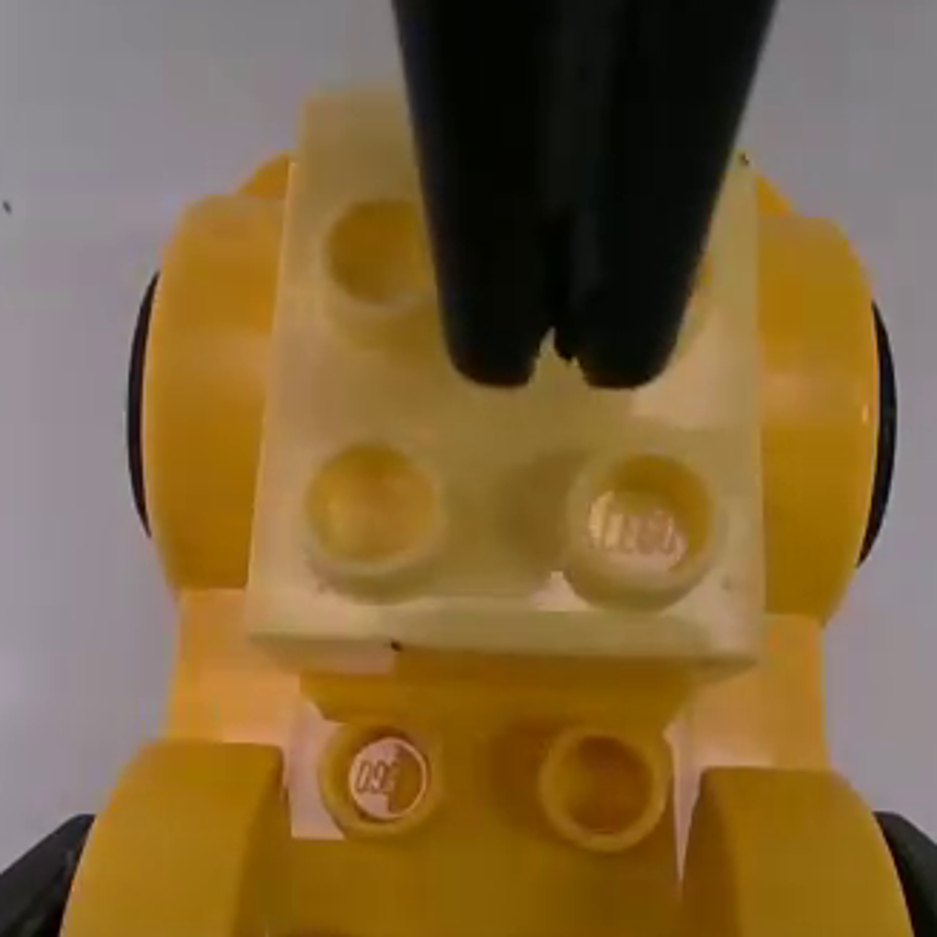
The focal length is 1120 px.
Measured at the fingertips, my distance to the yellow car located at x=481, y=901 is 17 mm.
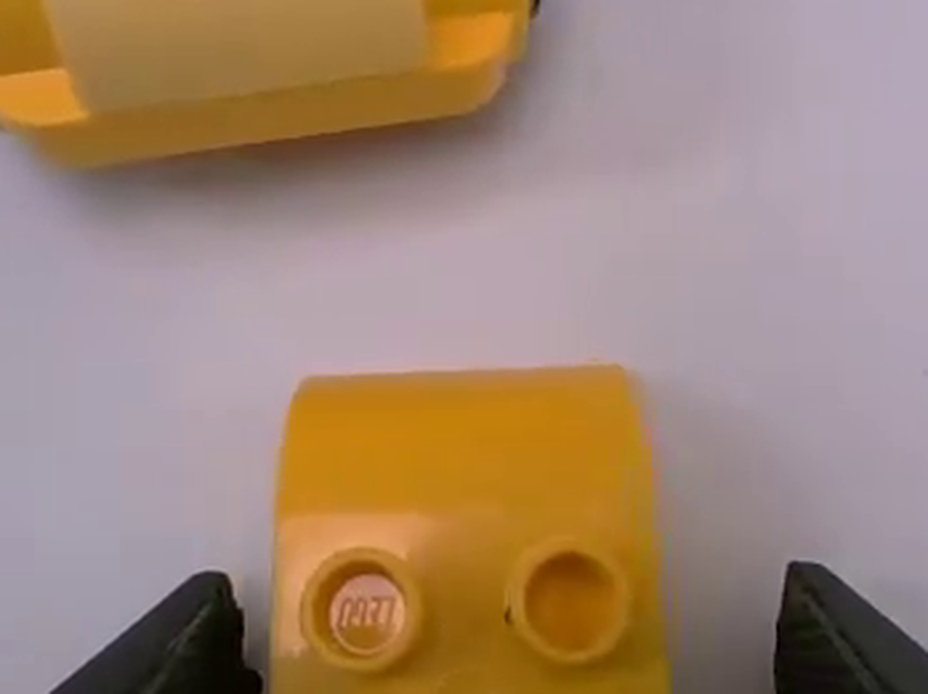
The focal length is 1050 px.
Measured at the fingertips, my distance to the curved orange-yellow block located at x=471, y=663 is 17 mm.
